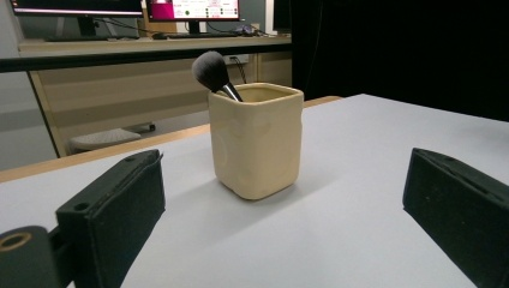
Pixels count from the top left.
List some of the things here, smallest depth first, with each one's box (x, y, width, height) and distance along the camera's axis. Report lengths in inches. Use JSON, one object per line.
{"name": "beige ceramic cup", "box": [208, 83, 96, 116], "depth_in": 9.7}
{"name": "black makeup brush", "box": [192, 50, 50, 52], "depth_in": 10.2}
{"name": "black keyboard", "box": [44, 35, 95, 7], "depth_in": 49.1}
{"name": "black computer mouse", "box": [151, 32, 17, 8], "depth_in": 57.0}
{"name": "black keyboard", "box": [154, 32, 85, 8], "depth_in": 65.1}

